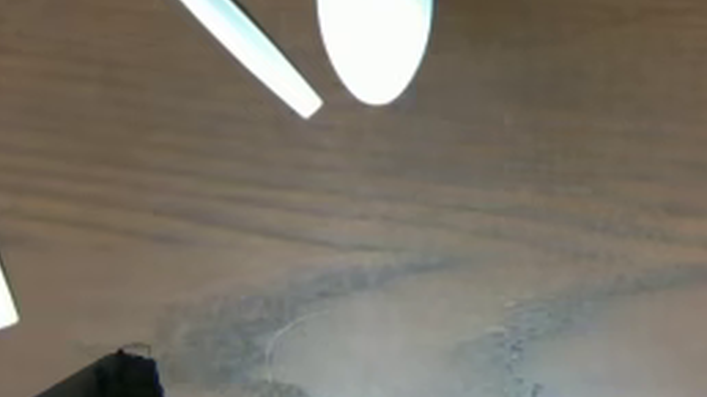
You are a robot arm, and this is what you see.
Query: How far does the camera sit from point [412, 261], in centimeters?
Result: 30.2
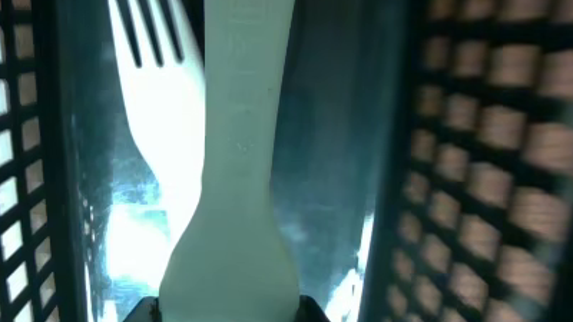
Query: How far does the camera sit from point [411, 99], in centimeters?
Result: 13.5
